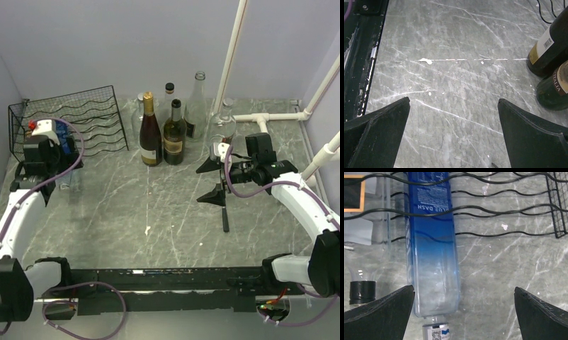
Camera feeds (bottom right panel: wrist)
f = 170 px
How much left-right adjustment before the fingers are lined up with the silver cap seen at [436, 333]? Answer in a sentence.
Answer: The lateral offset of the silver cap seen at [436, 333] from the gripper fingertips is 3.6 centimetres to the left.
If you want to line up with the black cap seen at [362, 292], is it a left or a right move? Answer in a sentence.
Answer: With respect to the fingers, the black cap seen at [362, 292] is located on the left.
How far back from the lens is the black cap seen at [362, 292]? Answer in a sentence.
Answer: In this image, the depth of the black cap seen at [362, 292] is roughly 21.4 centimetres.
